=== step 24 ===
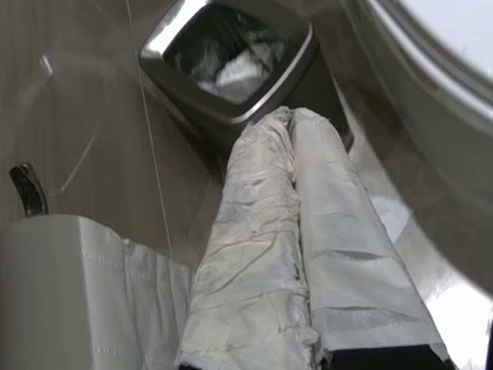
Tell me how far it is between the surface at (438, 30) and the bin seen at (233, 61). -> 41.6 cm
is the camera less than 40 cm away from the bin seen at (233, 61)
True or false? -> False
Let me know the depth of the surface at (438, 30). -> 45.4 cm
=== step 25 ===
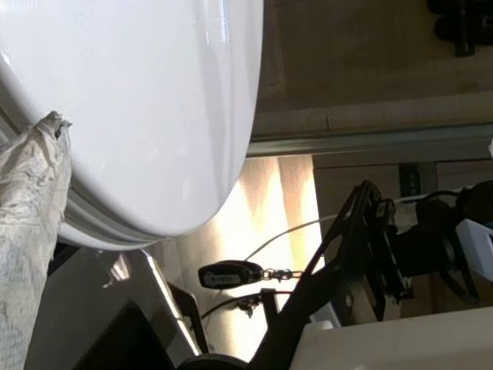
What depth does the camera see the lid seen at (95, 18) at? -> 23.0 cm
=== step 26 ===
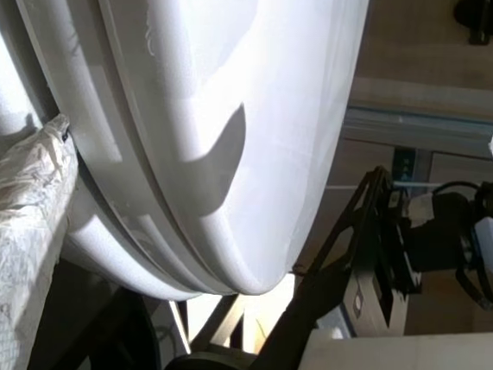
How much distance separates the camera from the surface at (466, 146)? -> 119.4 cm
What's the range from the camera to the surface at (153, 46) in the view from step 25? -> 27.6 cm
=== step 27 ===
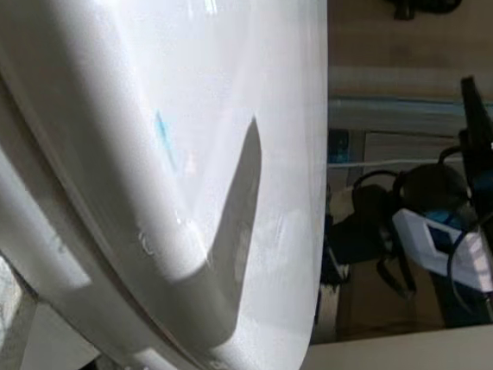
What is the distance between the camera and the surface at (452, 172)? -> 59.0 cm
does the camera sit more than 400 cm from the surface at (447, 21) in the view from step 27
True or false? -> False
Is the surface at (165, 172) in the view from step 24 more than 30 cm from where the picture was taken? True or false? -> True
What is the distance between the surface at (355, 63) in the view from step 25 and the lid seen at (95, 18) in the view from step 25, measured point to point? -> 153.0 cm
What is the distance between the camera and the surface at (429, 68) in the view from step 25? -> 159.8 cm
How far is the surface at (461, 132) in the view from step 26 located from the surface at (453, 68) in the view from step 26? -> 43.0 cm
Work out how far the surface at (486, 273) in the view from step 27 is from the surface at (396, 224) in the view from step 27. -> 10.4 cm
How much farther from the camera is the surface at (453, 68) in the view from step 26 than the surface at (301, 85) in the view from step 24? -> 85.8 cm
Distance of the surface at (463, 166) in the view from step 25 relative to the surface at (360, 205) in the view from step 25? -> 69.7 cm
